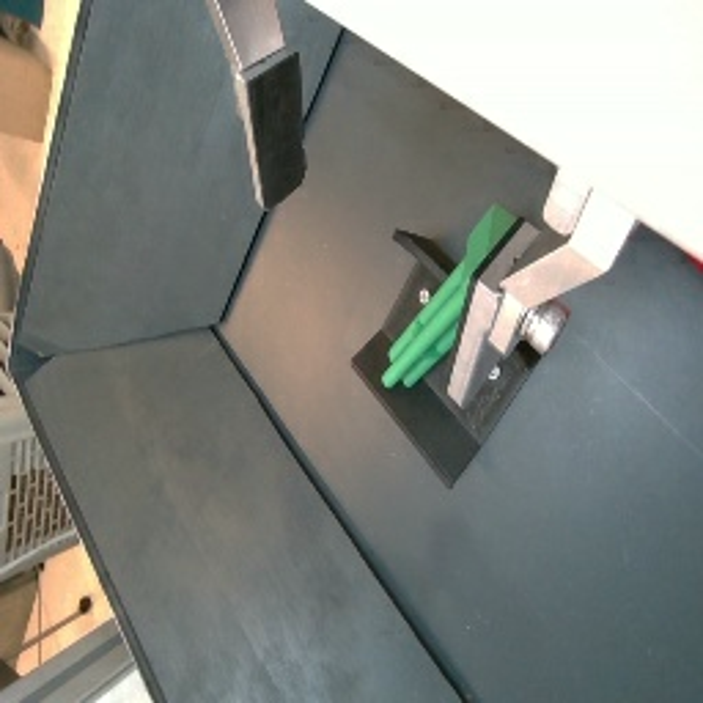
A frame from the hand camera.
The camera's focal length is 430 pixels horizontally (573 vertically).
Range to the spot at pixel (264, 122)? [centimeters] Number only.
14.4

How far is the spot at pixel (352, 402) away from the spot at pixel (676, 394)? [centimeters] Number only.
26.3

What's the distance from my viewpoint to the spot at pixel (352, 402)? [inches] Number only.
17.1

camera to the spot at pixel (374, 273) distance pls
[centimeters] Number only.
41.2

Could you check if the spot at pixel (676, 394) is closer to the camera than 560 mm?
yep

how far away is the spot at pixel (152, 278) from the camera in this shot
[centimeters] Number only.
48.9

